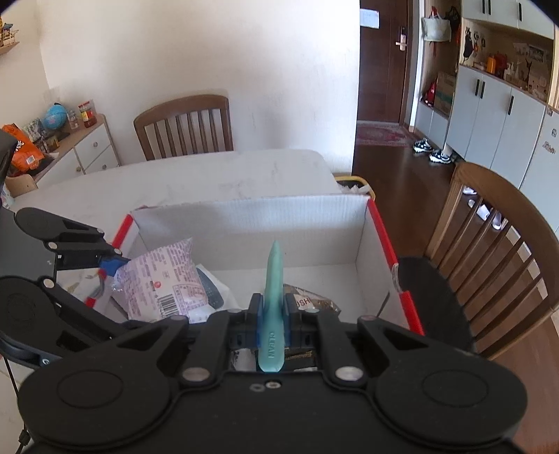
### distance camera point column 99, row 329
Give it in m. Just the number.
0.108

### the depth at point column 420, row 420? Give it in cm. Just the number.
3.7

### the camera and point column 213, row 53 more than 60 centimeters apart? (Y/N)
Y.

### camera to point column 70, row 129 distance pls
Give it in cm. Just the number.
100.1

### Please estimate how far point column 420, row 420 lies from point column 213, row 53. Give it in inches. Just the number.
48.8

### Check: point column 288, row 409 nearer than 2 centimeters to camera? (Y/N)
N.

